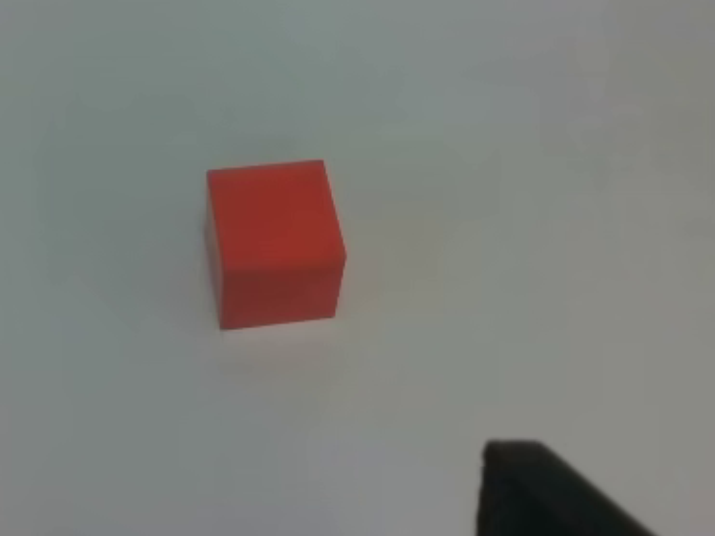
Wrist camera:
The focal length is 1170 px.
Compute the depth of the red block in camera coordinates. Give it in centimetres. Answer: 35.3 centimetres.
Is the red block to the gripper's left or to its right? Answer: Right.
